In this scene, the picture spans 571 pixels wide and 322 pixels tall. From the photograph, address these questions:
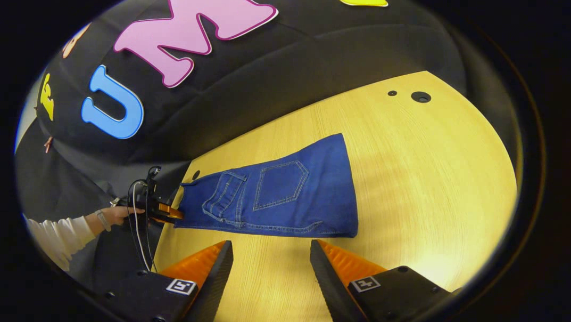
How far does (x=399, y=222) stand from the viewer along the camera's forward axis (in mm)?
202

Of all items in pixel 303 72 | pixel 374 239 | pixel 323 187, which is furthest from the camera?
pixel 303 72

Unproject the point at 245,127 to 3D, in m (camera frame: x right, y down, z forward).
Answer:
(-0.143, -0.142, 0.600)

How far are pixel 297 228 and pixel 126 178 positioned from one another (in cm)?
93.2

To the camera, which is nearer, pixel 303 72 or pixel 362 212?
pixel 362 212

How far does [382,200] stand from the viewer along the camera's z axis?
9.49 inches

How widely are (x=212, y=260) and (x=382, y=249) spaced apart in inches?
9.01

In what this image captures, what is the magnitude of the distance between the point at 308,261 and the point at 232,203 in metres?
0.233

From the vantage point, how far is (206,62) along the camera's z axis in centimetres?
34.0

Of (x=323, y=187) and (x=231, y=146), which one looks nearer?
(x=323, y=187)

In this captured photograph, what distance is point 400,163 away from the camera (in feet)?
0.845

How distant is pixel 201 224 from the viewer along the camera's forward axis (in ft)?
1.466

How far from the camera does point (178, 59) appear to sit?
0.304 m

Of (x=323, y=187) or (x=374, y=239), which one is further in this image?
(x=323, y=187)

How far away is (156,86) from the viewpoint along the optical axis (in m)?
0.349

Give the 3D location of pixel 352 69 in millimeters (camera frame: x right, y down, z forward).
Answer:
(201, -296, 399)

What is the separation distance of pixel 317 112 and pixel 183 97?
0.416m

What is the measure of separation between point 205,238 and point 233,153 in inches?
13.71

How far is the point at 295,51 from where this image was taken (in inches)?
13.85

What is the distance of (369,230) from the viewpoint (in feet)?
0.730

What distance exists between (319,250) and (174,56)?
0.532 meters

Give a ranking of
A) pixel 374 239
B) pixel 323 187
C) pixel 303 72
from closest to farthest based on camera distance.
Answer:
pixel 374 239, pixel 323 187, pixel 303 72

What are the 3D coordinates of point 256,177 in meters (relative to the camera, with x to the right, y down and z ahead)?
(-0.071, 0.046, 0.408)
